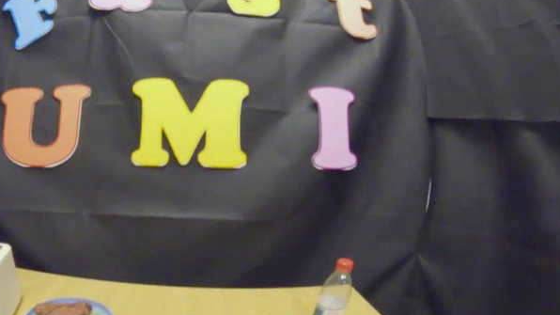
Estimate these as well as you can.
Q1. Is the point at (351, 242) less than 52in out from the lens?
A. No
B. Yes
A1. B

Q2. is the point at (388, 195) nearer to camera compared to the point at (205, 98)
A. No
B. Yes
A2. A

Q3. Checking: how far is the point at (224, 213) from my camera right now?
A. 25in
B. 36in
A3. B

Q4. How far is the point at (91, 190) located from the point at (388, 195)?
A. 40in
B. 20in
A4. A

Q5. For this image, determine the depth of the point at (130, 183).
A. 21in
B. 14in
C. 32in
D. 10in
A5. C

Q6. Next: the point at (91, 190) or the point at (282, 107), which is closer to the camera?
A. the point at (91, 190)
B. the point at (282, 107)
A6. A

Q7. distance from the point at (205, 98) to the point at (351, 242)?
A. 30in
B. 18in
A7. A

Q8. I'd like to know the distance between the point at (130, 183) and the point at (282, 107).
A. 9in
B. 14in
C. 22in
A8. C

